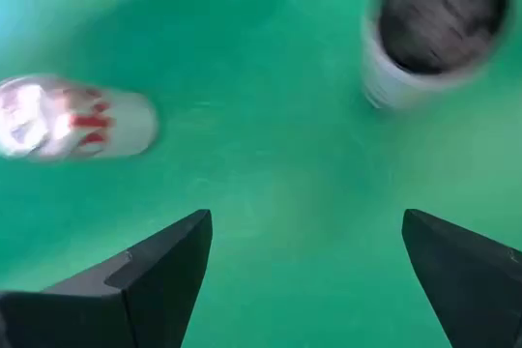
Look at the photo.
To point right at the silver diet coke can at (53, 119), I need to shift 17.6 centimetres left and 1.4 centimetres up.
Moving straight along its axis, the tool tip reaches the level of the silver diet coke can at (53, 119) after 12.6 centimetres.
